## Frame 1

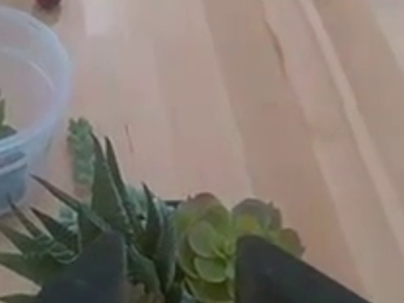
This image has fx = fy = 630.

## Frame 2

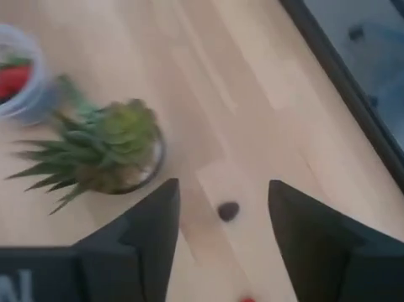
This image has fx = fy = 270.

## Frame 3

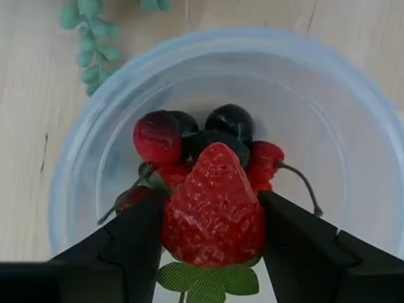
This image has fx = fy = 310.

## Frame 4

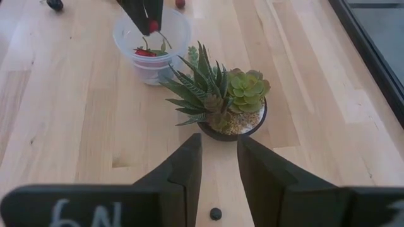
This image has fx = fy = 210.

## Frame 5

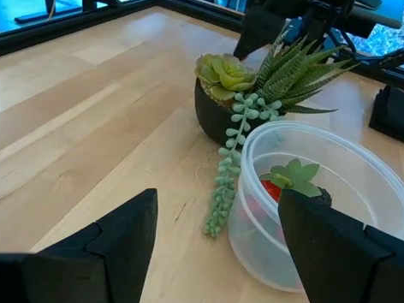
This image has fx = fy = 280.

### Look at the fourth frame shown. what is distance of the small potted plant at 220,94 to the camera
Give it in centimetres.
It's about 24 centimeters away.

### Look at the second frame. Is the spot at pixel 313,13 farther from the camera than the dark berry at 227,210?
yes

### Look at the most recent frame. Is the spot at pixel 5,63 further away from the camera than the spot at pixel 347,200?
yes

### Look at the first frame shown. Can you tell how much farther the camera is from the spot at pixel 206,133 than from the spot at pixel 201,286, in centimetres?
It's 15 centimeters deeper.

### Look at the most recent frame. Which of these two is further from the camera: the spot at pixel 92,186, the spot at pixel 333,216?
The spot at pixel 92,186, by depth.

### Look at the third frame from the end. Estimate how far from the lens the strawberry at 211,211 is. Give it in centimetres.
Its depth is about 9 centimeters.

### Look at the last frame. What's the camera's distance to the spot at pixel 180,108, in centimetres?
Around 36 centimeters.

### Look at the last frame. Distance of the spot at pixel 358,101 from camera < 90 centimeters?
yes

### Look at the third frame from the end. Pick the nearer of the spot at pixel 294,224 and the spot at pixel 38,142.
That would be the spot at pixel 294,224.

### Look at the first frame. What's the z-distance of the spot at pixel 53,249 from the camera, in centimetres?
24 centimeters, roughly.

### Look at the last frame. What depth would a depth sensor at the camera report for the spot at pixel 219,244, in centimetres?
Somewhere near 22 centimeters.

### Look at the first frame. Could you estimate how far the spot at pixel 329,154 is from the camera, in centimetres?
Roughly 43 centimeters from the viewpoint.

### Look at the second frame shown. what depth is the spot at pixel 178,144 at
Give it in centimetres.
Roughly 37 centimeters.

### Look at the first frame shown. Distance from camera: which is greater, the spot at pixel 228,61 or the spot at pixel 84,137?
The spot at pixel 228,61 lies farther out.

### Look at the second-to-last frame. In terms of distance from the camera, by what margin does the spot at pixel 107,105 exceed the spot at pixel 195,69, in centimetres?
The spot at pixel 107,105 is farther by 10 centimeters.

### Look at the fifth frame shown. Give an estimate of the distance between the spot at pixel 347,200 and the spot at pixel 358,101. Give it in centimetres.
Around 34 centimeters, point to point.

